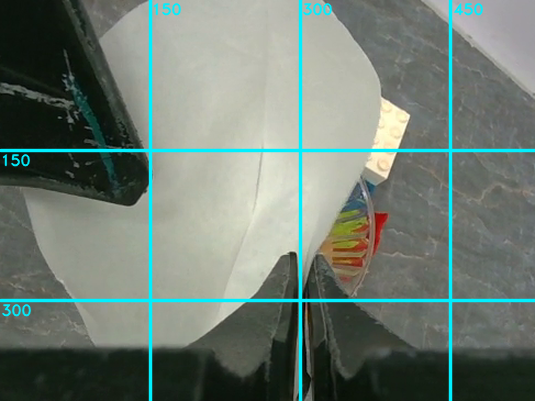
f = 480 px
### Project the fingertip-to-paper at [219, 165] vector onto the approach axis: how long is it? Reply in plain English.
Moving straight along its axis, the tool tip reaches the level of the paper at [219, 165] after 0.024 m.

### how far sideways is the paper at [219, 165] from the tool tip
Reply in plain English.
I need to move sideways to line up with the paper at [219, 165], and the move is 0.026 m to the left.

